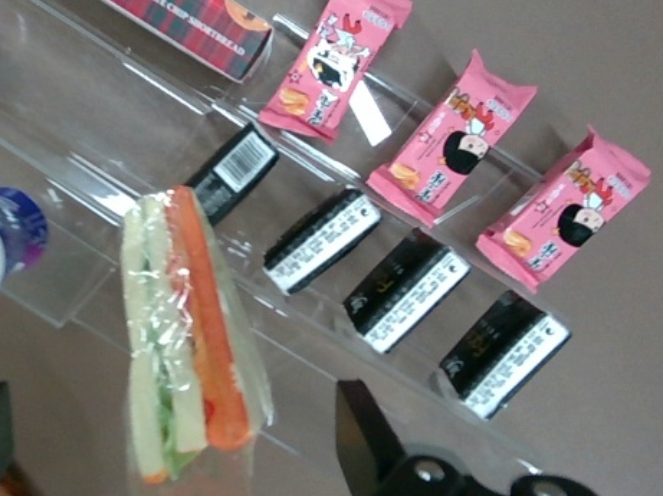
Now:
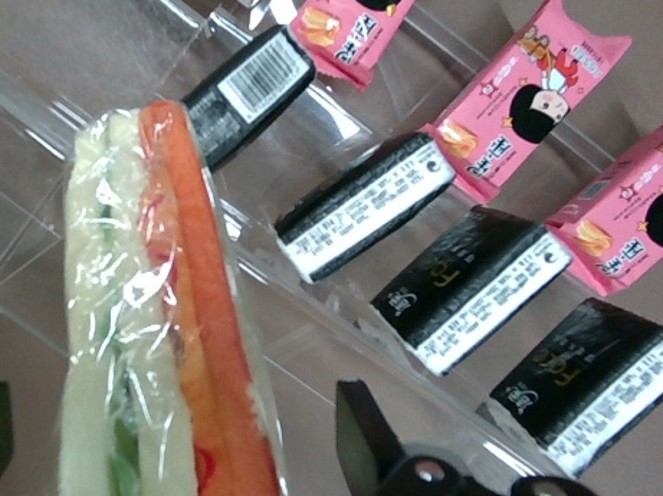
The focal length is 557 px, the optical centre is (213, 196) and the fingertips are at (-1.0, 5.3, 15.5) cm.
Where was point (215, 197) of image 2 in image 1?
[215, 246]
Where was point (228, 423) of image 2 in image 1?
[220, 386]
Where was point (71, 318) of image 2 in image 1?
[130, 331]
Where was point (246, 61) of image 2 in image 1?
[232, 151]
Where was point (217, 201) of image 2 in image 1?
[220, 246]
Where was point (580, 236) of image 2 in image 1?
[507, 242]
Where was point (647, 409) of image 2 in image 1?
[535, 369]
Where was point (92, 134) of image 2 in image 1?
[134, 215]
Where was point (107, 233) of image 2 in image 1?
[147, 280]
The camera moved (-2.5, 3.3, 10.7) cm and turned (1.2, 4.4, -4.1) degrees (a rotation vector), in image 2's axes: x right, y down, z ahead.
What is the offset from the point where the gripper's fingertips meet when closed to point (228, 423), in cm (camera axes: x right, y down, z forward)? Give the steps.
Match in image 1: (220, 386)
Lens distortion: small
Corrected for the turn = (220, 386) rotated by (-1.2, -4.4, 4.1) degrees = (163, 398)
Disparity in x = 163 - 228 = -65 px
Pixels from centre = 163 - 213 = -50 px
Depth = (focal length * move right - pixels from centre * move ahead) / disparity = (557 * (-2.5) - (-50) * 10.7) / (-65) = (-1392.5 - (-535)) / (-65) = -857.5 / (-65) = 13.2 cm
Right of the camera = (x - centre x) * depth / focal length = (228 - 213) * 13.2 / 557 = 0.4 cm
Down from the camera = (y - centre y) * depth / focal length = (423 - 196) * 13.2 / 557 = 5.4 cm
Offset = (right, down, depth) - fingertips = (0.4, 5.4, 13.2) - (-1.0, 5.3, 15.5) = (1.4, 0.1, -2.3) cm
Would closing now pinch that exact spot? yes
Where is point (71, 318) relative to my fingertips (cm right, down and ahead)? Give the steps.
Match in image 1: (130, 331)
Lens distortion: small
Corrected for the turn = (130, 331) rotated by (-1.2, -4.4, 4.1) degrees = (75, 338)
Disparity in y = 338 - 318 = 20 px
Pixels from centre = 338 - 196 = 142 px
Depth = (focal length * move down - pixels from centre * move ahead) / disparity = (557 * 3.3 - 142 * 10.7) / 20 = (1838.1 - 1519.4) / 20 = 318.7 / 20 = 15.9 cm
Right of the camera = (x - centre x) * depth / focal length = (71 - 213) * 15.9 / 557 = -4.1 cm
Down from the camera = (y - centre y) * depth / focal length = (318 - 196) * 15.9 / 557 = 3.5 cm
Offset = (right, down, depth) - fingertips = (-4.1, 3.5, 15.9) - (-1.0, 5.3, 15.5) = (-3.1, -1.8, 0.4) cm
Would closing now pinch that exact spot? maybe
